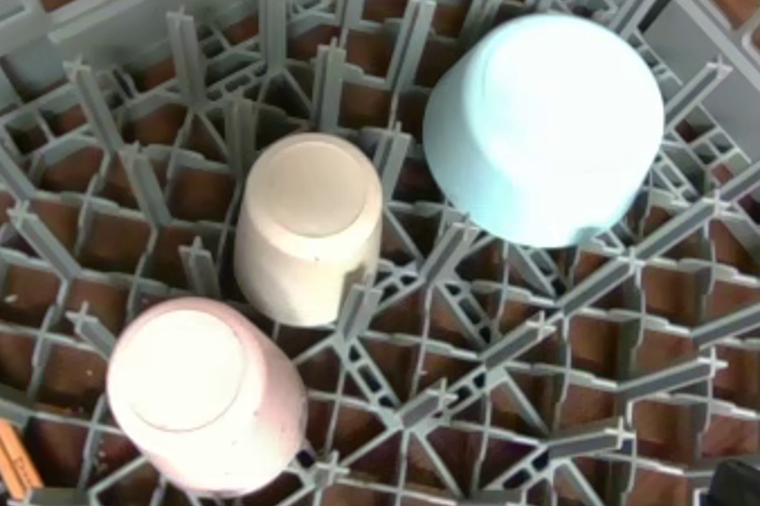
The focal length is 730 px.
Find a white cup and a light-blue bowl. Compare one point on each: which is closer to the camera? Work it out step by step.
White cup: at (205, 383), depth: about 25.3 cm
Light-blue bowl: at (545, 106), depth: about 33.7 cm
Depths: 25.3 < 33.7
Closer to the camera: white cup
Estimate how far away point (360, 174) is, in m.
0.307
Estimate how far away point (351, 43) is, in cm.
43.9
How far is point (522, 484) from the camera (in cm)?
36.4
